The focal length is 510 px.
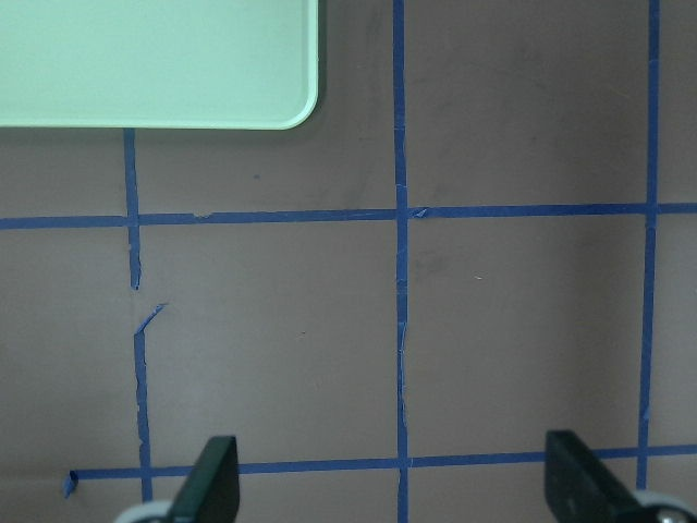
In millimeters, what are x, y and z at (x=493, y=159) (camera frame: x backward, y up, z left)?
(-469, 96, -134)

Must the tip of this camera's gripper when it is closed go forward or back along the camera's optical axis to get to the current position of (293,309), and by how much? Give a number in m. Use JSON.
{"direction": "forward", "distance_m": 0.311}

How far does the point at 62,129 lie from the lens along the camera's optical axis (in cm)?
44.8

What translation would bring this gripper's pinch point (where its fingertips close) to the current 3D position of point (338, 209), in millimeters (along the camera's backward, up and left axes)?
(-306, 107, 23)

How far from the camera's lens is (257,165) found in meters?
0.459

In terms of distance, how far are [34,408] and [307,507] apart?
27.2 cm

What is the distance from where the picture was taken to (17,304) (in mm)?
458

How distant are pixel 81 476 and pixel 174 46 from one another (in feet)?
1.331

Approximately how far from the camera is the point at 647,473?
1.648 ft

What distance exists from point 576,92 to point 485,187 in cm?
12.2

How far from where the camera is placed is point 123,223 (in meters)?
0.457

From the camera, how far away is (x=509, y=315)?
0.482 meters

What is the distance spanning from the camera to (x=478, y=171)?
469mm

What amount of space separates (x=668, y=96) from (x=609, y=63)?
0.212 ft

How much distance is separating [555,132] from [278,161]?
0.258 m

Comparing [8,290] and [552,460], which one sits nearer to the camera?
[552,460]

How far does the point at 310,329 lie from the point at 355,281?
0.061 meters

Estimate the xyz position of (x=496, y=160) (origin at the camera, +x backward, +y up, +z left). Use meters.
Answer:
(-0.469, 0.095, -0.136)

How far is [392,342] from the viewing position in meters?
0.479

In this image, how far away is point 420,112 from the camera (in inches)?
18.20

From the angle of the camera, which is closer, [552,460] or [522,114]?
[552,460]

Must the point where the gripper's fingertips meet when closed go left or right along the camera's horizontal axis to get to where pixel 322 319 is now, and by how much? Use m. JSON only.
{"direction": "left", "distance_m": 0.037}

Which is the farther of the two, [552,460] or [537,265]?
[537,265]

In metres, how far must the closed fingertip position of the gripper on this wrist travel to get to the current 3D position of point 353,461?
0.352

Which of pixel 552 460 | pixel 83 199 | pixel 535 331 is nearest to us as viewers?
pixel 552 460

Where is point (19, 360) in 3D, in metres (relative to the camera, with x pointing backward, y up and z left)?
(-0.462, -0.089, 0.304)

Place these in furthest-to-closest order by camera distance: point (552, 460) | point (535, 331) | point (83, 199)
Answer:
point (535, 331) → point (83, 199) → point (552, 460)
